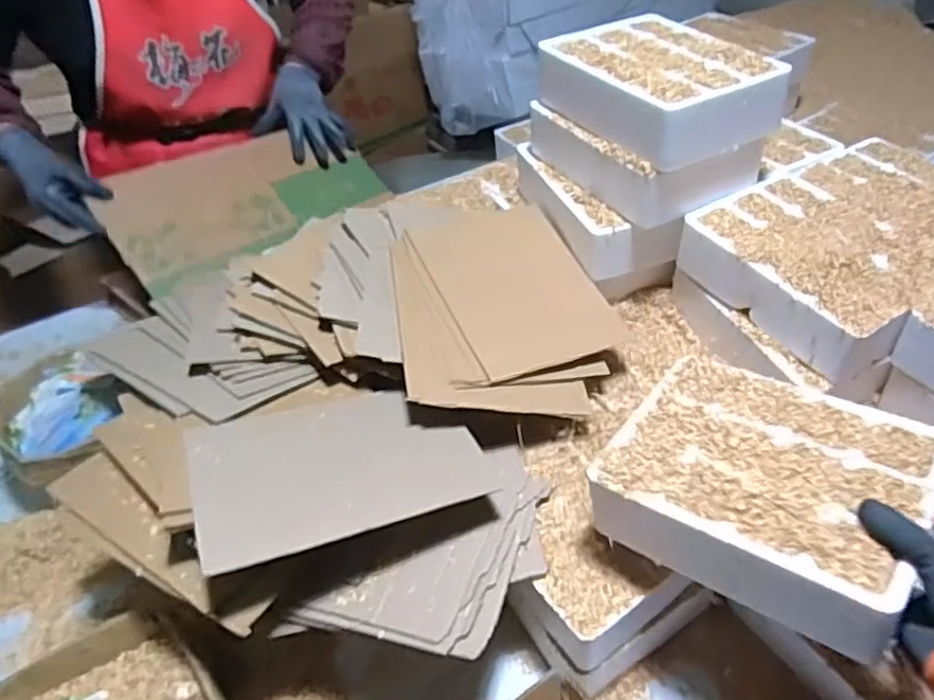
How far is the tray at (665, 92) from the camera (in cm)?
78.0
